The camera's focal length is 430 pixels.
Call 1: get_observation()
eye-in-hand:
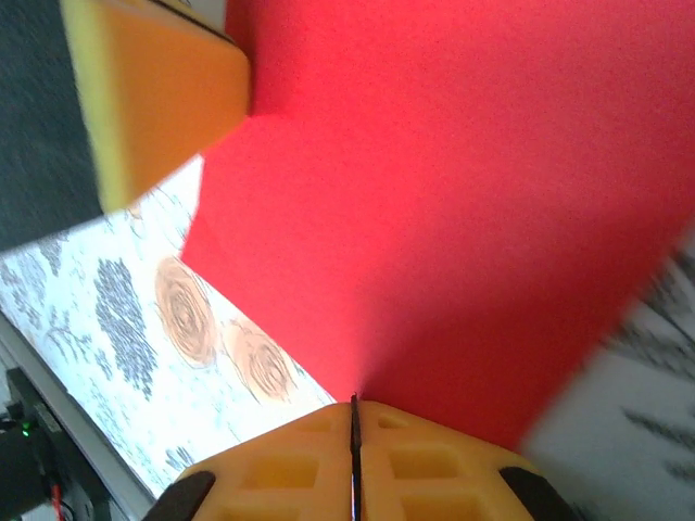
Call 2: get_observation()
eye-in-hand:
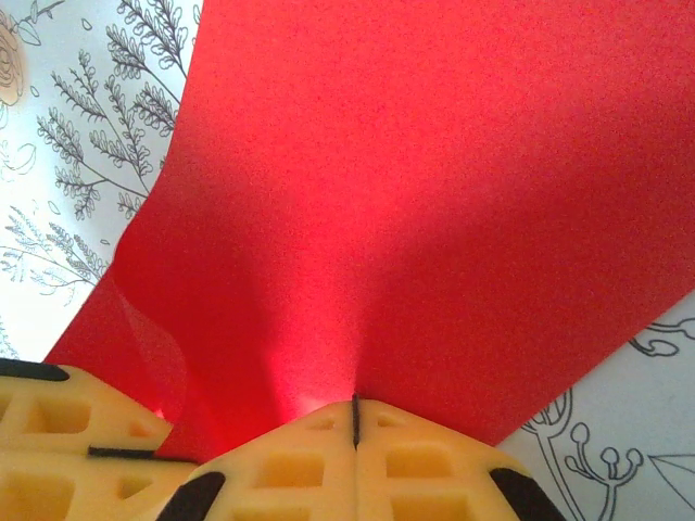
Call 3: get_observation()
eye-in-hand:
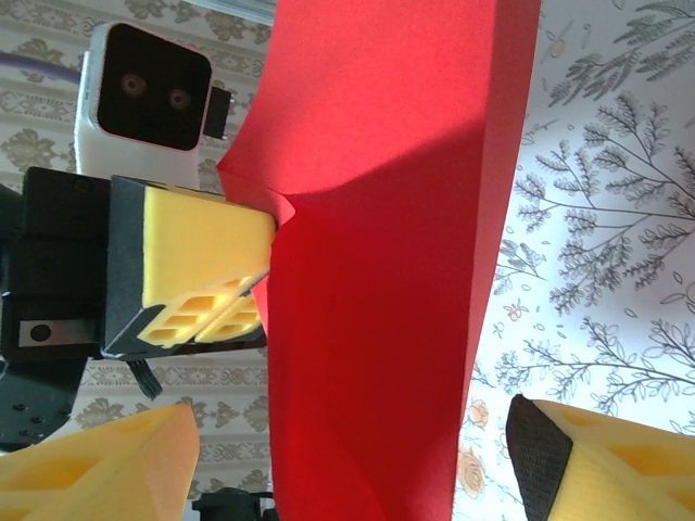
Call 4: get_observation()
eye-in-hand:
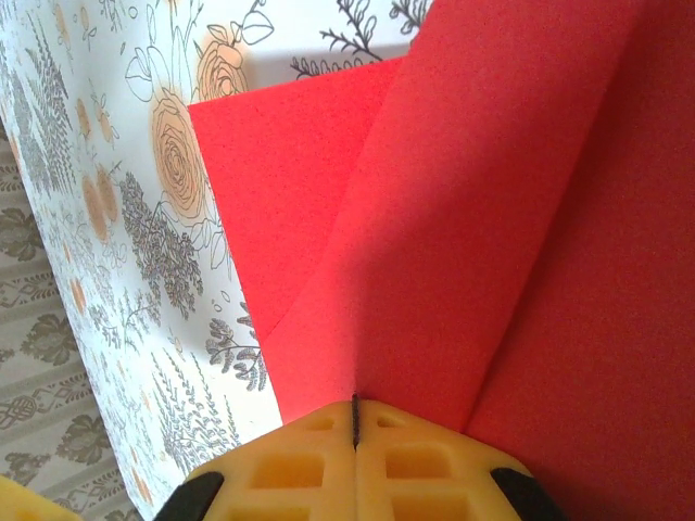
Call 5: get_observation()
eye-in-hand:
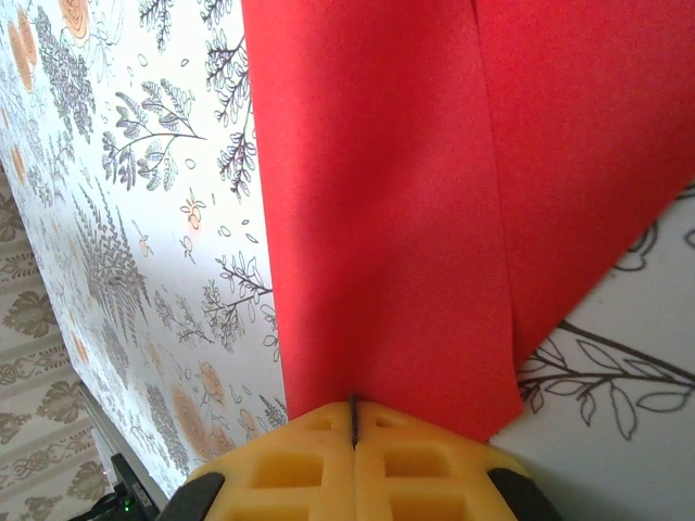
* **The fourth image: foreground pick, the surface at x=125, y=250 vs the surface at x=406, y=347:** The surface at x=406, y=347.
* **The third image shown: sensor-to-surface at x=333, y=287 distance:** 11cm.
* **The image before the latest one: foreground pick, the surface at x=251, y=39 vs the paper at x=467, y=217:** The paper at x=467, y=217.
